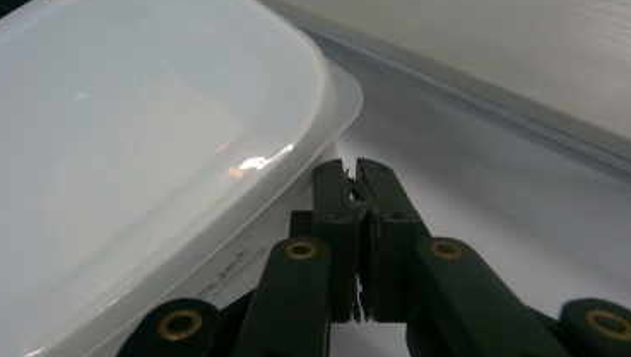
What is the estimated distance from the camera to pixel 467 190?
13.7 centimetres

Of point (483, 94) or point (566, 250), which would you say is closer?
point (566, 250)

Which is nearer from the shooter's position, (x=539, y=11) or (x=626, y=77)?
(x=626, y=77)

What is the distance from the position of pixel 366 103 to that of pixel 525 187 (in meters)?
0.071

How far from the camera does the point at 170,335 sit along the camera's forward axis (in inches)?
2.14

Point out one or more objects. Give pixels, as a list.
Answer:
- container (127, 135)

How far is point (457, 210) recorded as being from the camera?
13.4 cm

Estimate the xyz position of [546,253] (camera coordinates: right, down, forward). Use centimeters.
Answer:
(7.6, 2.5, 12.2)

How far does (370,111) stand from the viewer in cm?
16.1

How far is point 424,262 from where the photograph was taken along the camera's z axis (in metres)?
0.069

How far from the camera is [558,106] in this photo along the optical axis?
0.419ft

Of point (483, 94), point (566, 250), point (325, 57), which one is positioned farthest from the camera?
point (325, 57)

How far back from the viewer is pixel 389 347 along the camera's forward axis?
0.388 ft

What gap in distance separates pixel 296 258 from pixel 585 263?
10.3 cm

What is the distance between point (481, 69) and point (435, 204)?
0.055m

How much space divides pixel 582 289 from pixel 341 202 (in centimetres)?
8.6

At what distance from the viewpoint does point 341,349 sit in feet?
0.394

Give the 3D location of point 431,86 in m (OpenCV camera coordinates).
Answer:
(0.050, -0.040, 0.159)
